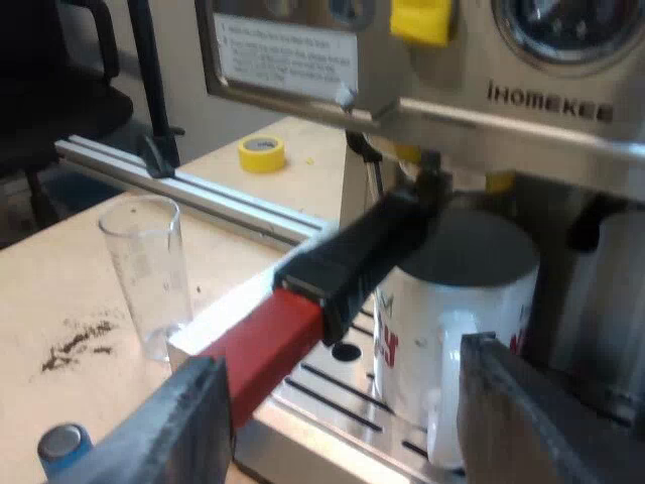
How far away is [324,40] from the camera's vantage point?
22.8 cm

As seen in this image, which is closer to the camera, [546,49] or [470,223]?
[546,49]

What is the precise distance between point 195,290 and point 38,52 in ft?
4.710

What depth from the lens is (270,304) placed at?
20.0 centimetres

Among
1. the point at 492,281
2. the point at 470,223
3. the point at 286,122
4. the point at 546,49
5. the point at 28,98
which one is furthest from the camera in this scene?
the point at 28,98

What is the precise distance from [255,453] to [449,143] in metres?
0.225

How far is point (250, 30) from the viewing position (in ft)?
0.805

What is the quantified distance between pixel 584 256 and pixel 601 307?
0.032m

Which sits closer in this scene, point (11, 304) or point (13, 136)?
point (11, 304)

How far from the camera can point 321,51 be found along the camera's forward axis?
0.230 m

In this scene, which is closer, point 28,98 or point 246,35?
point 246,35

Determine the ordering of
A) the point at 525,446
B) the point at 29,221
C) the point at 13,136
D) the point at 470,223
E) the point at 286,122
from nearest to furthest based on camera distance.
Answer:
the point at 525,446 → the point at 470,223 → the point at 286,122 → the point at 13,136 → the point at 29,221

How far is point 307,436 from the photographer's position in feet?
1.095

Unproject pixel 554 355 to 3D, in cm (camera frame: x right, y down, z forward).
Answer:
(13.2, 6.0, 36.5)

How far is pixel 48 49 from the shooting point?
5.542ft

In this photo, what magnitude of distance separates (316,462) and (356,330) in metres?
0.099

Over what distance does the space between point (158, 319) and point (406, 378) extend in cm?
20.5

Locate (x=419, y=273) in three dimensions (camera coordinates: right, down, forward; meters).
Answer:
(0.042, 0.010, 0.290)

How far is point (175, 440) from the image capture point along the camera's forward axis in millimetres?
91

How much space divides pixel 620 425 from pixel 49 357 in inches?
15.52

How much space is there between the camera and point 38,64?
5.530ft

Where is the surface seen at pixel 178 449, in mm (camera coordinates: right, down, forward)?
(-23, 29, 92)

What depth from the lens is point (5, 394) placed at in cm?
43.9
